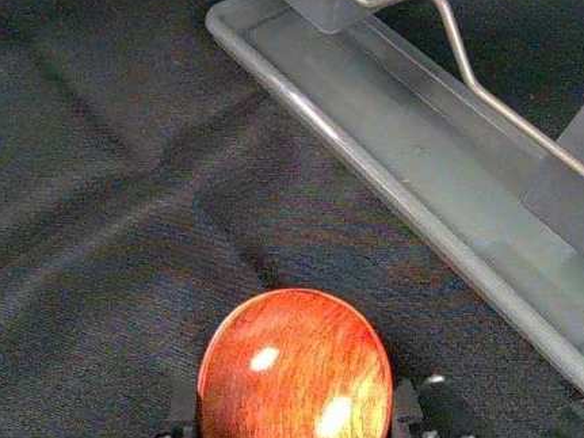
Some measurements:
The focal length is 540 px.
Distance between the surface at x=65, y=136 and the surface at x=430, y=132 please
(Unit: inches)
~6.4 in
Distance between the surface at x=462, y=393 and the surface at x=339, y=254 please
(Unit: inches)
~2.6 in
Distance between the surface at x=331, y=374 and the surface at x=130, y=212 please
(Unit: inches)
~4.1 in
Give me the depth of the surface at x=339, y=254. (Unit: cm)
~21.5 cm
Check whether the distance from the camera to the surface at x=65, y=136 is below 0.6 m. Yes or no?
Yes
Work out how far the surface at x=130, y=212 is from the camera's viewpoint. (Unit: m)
~0.218 m
